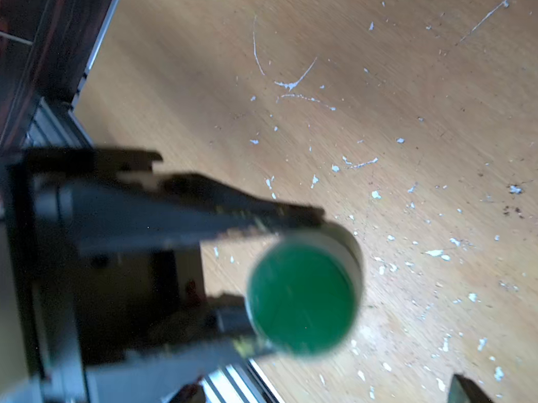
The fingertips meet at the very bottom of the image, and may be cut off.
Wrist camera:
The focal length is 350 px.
### Along the gripper frame's vertical axis, how far is the paint jar located at column 307, row 276 from where the gripper points? (in centimetres) Reply in plain English.
In the gripper's frame, the paint jar located at column 307, row 276 sits relative to its pointing line, up or down, at 3.2 cm up.

### Along the approach direction, how far must the gripper still advance to reach the paint jar located at column 307, row 276? (in centimetres) Reply in plain English.
The approach-axis offset between the TCP and the paint jar located at column 307, row 276 is 0.9 cm.

### How far left/right must the TCP travel to sit in line with the paint jar located at column 307, row 276? (in centimetres) Reply in plain English.
To be in line with the paint jar located at column 307, row 276, the fingertips should slide 0.3 cm left.

